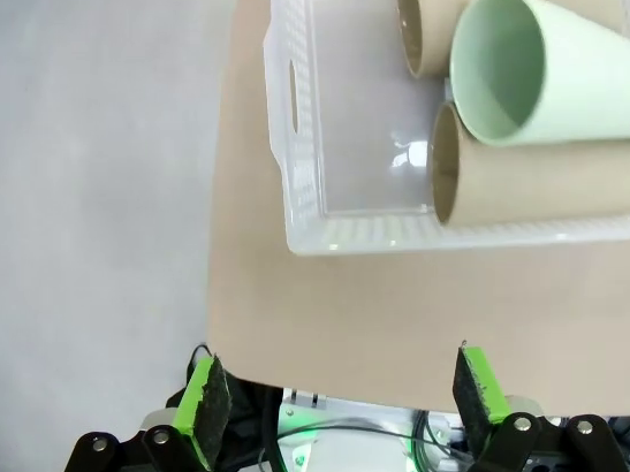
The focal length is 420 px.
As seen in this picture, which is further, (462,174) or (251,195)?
(251,195)

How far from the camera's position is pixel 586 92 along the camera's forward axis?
0.541ft

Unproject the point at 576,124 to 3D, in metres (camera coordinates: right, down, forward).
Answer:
(0.134, -0.058, 0.181)

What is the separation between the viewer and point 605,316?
1.050 feet

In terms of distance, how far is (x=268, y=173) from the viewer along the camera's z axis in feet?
1.128

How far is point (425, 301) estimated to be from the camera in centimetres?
34.5

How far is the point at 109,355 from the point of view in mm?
1519

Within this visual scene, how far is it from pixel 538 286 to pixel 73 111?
156.9cm

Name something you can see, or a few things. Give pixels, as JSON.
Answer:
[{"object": "basket", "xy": [308, 203]}]

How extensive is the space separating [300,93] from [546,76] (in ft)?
0.658

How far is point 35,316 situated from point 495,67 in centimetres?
195.5

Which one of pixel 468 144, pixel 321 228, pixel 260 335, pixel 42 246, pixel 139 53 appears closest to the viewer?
pixel 468 144

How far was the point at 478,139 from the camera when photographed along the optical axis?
22.6 cm

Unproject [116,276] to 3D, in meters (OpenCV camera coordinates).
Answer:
(-0.737, 0.151, 1.430)

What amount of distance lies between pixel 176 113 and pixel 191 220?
0.355 meters

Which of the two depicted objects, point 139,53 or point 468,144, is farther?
point 139,53

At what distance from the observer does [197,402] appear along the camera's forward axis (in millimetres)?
108

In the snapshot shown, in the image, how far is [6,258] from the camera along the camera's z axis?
4.974 ft
